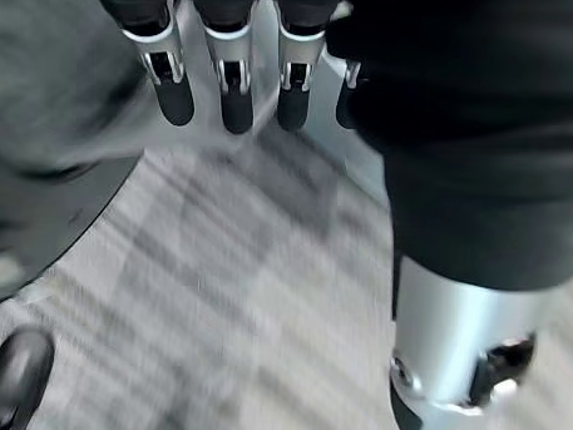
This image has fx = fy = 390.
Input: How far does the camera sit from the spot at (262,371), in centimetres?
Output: 60.1 centimetres.
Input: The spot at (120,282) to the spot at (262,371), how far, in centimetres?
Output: 24.9 centimetres.
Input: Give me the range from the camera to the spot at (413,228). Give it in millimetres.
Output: 89 millimetres.
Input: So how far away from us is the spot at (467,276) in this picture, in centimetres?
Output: 8.8 centimetres.
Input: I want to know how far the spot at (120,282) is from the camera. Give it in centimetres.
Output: 56.5 centimetres.
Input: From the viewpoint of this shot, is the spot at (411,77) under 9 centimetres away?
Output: Yes.
